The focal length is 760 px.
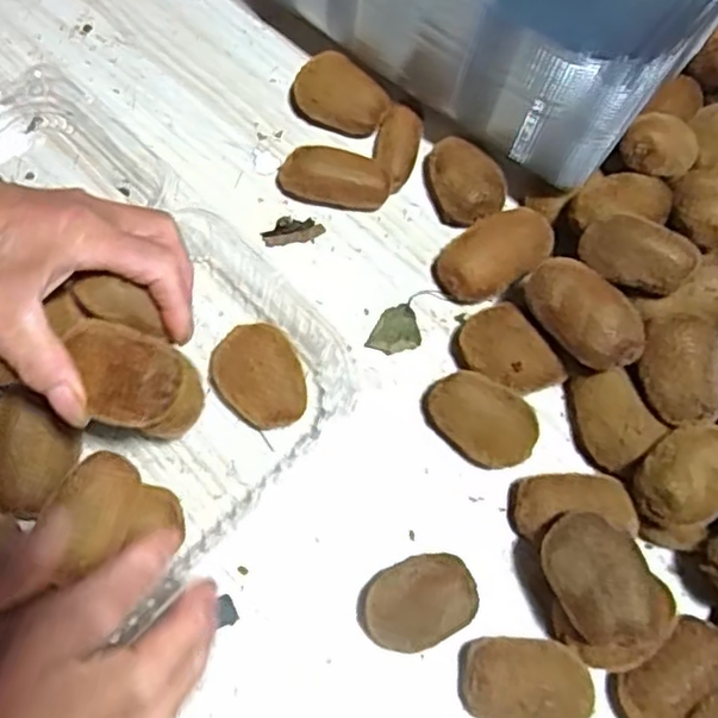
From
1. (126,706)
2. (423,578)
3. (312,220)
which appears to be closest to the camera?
(126,706)

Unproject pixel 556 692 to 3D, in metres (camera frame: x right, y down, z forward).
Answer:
(0.096, 0.162, 0.428)

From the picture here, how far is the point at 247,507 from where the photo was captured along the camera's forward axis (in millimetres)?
471

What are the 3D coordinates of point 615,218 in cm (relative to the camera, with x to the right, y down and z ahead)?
(15.1, -8.7, 46.4)

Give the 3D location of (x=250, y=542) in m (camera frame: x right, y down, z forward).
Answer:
(-0.066, 0.105, 0.465)

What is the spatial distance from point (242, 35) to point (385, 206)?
0.193 metres

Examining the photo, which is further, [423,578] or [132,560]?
[423,578]

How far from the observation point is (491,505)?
48.8cm

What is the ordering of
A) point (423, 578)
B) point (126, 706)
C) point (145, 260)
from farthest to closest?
point (423, 578) > point (145, 260) > point (126, 706)

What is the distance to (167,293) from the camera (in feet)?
1.166

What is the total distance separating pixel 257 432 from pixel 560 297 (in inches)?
7.81

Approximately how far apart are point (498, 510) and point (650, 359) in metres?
0.126

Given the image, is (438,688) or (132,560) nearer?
(132,560)

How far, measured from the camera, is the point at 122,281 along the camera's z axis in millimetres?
360

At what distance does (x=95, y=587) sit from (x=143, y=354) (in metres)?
0.101

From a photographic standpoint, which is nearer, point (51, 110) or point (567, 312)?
point (567, 312)

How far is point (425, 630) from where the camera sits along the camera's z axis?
1.400ft

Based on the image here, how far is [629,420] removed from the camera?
47.2 cm

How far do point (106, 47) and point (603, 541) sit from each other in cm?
48.9

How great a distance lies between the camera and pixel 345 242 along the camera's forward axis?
0.527 m

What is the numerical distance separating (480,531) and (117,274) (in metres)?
0.266

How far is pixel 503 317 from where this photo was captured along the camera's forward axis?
0.482 meters

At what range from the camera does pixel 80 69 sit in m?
0.551
